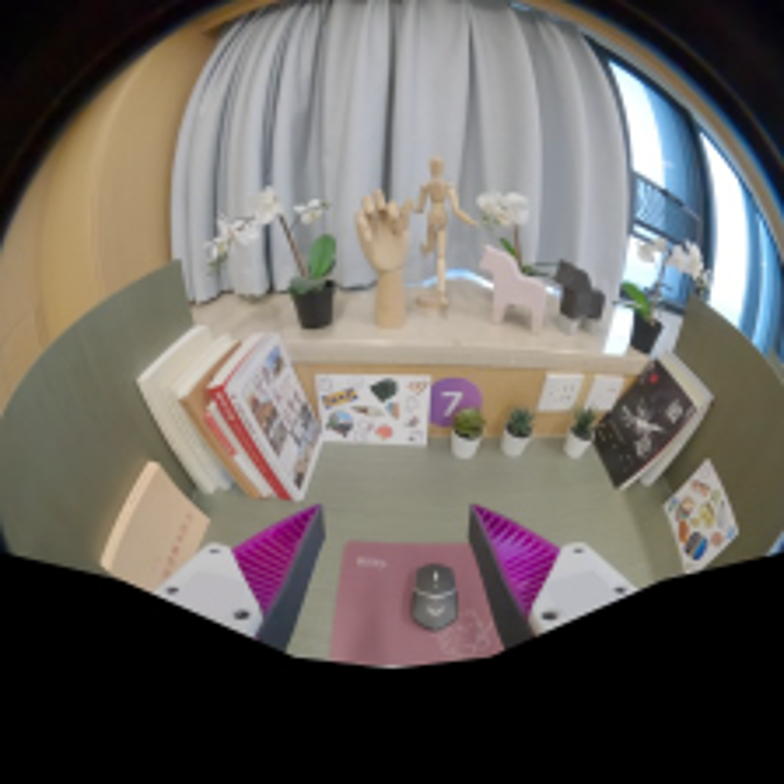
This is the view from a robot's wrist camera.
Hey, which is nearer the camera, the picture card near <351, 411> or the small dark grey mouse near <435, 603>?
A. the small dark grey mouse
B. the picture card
A

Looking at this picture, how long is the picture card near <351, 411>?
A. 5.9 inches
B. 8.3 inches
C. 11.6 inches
B

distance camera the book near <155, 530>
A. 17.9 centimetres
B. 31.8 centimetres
B

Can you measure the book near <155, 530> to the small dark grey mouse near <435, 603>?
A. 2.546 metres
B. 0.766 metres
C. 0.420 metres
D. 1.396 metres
C

